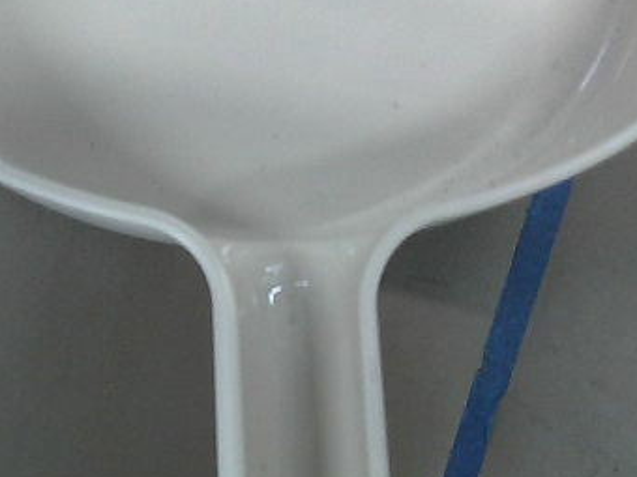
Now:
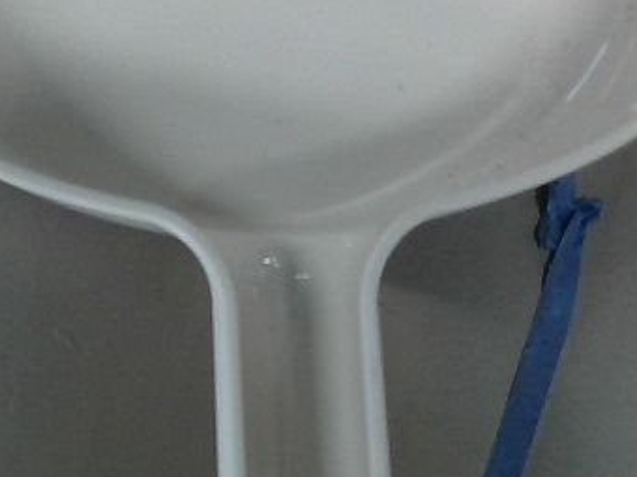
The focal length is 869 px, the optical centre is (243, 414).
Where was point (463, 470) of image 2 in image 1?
[471, 323]
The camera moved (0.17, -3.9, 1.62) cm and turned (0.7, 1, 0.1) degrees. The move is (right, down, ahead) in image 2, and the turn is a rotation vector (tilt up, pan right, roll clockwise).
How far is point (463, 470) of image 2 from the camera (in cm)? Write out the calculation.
Same point in image 1: (471, 323)
Lens distortion: small
Without the rotation = (471, 323) rotated by (-0.7, -1, -0.1) degrees = (454, 334)
Parallax in y = 334 - 470 = -136 px
Pixels from centre = 334 - 414 = -80 px
Depth = (focal length × move down - pixels from centre × move ahead) / parallax = (869 × (-3.9) - (-80) × 1.62) / (-136) = (-3389.1 - (-129.6)) / (-136) = -3259.5 / (-136) = 24.0 cm
